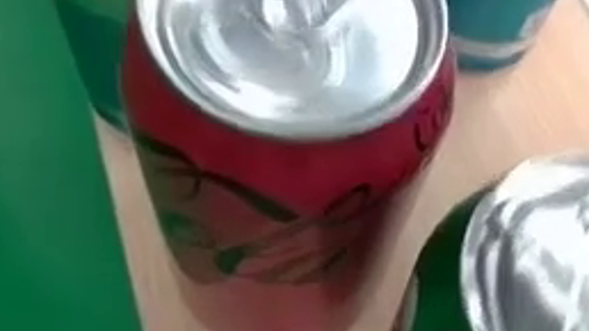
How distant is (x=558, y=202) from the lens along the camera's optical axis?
117 mm

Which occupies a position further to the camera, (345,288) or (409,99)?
(345,288)

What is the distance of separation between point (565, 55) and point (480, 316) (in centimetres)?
20.2

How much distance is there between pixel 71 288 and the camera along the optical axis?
0.926 feet

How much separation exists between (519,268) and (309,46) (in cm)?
5.3

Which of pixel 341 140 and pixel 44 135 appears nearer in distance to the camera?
pixel 341 140

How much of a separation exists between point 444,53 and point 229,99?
0.04 metres

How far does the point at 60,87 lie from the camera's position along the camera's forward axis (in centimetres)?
32.2

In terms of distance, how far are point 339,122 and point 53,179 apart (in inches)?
7.96

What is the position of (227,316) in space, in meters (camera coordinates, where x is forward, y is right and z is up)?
(0.196, -0.017, -0.039)

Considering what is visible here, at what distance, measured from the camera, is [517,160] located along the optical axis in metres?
0.26

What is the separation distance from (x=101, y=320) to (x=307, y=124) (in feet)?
0.59

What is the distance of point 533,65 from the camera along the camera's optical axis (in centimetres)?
28.2

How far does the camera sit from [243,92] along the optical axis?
12.8 cm

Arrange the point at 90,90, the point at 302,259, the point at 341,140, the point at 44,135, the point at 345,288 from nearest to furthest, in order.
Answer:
the point at 341,140 < the point at 302,259 < the point at 345,288 < the point at 90,90 < the point at 44,135

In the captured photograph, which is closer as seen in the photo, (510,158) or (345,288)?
(345,288)

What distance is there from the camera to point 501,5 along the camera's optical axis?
24.4cm

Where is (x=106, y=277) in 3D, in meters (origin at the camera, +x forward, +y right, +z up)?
(0.285, -0.068, -0.042)

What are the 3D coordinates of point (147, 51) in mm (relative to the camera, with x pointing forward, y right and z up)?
(132, -24, 18)

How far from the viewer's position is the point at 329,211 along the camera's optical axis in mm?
135

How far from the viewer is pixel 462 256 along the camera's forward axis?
11.4 centimetres

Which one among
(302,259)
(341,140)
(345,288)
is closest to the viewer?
(341,140)
